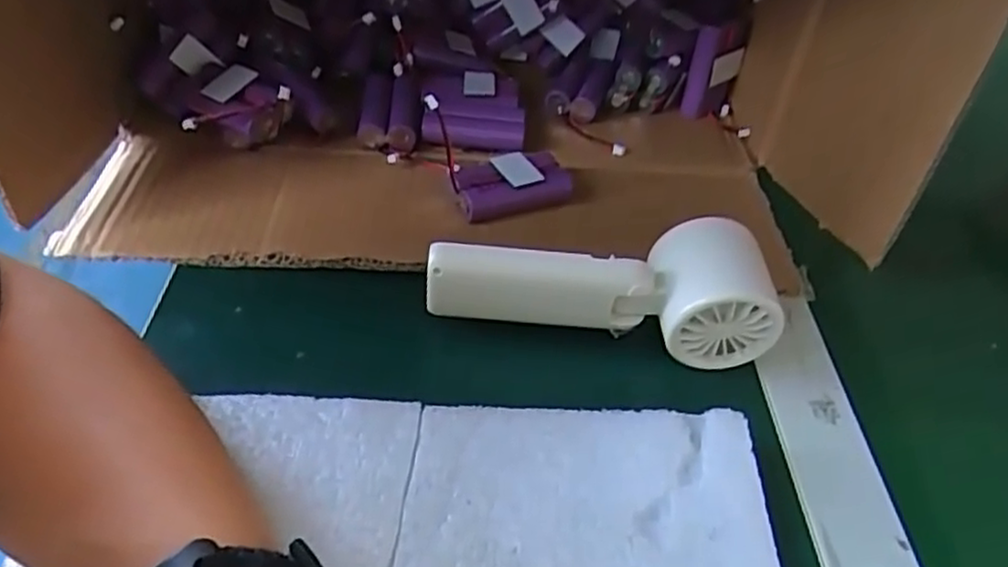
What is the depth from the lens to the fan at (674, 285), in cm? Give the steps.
Edges: (425, 292), (776, 292)
Physical size across the line of sight ≈ 16.9 cm
Size in the image = 776 - 425 = 351 px
Focal length ≈ 720 px
Distance from the camera = focal length · physical size / size in the image = 720 · 16.9 / 351 = 34.7 cm
